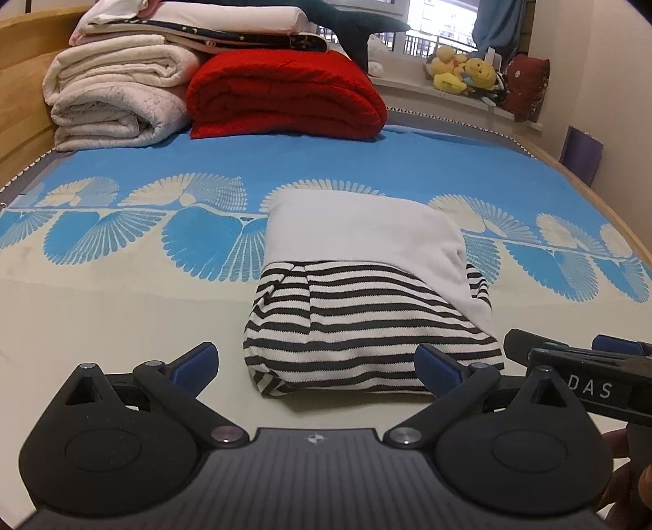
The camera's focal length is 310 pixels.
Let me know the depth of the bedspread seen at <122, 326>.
roughly 297 millimetres
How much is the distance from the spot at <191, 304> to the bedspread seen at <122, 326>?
roughly 93 millimetres
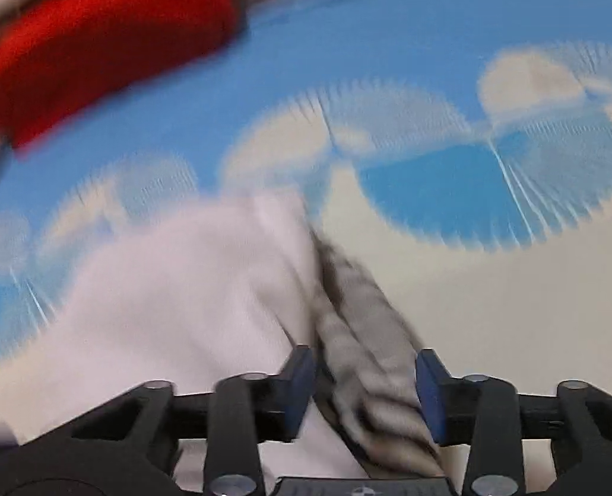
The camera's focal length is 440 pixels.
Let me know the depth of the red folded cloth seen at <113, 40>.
roughly 712 millimetres
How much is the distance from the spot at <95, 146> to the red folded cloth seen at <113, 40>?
roughly 207 millimetres
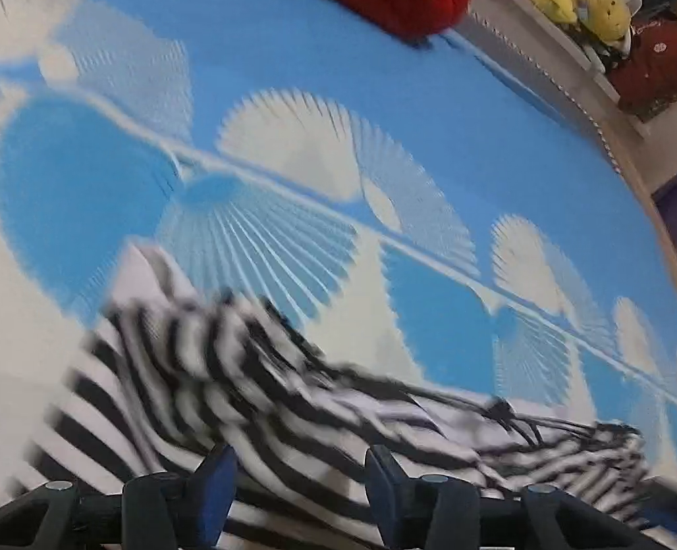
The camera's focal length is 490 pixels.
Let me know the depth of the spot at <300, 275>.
roughly 335 millimetres
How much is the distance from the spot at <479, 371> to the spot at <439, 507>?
roughly 332 millimetres
